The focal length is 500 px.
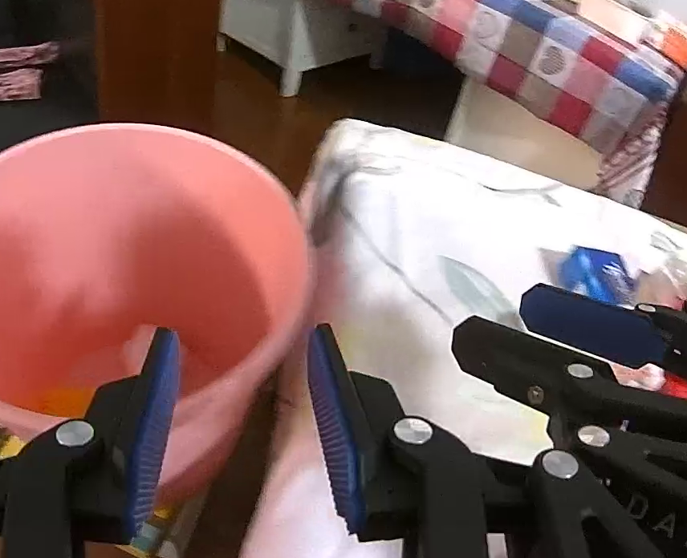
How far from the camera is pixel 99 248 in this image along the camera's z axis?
35.8 centimetres

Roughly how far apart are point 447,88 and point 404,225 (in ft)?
4.866

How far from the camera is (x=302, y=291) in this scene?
24.3 centimetres

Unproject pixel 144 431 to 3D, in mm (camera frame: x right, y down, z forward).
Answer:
(-35, 29, 82)

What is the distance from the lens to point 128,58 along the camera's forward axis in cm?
52.2

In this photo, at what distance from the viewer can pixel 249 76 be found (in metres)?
1.417

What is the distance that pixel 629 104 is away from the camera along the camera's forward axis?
29.74 inches

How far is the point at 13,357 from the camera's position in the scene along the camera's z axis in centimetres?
30.8

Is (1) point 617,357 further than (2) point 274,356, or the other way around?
(2) point 274,356

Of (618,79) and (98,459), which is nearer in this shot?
(98,459)

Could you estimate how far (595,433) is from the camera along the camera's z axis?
8.8cm

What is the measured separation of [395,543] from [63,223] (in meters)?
0.306

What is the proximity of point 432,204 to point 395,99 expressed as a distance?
125.1 cm

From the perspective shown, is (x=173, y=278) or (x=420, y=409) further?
(x=173, y=278)

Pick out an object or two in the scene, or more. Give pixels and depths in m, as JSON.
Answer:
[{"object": "pale floral cloth", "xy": [452, 235], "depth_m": 0.360}, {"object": "checked-cloth table", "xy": [452, 10], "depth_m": 0.886}, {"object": "orange scrap", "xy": [63, 399], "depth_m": 0.366}, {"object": "brown side cabinet", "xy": [147, 18], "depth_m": 0.503}, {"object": "pink bucket", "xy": [107, 251], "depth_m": 0.362}]

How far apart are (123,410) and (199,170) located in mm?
264

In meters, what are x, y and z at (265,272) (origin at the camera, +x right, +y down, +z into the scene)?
(-0.051, -0.004, 0.320)

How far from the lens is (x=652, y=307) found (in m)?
0.150
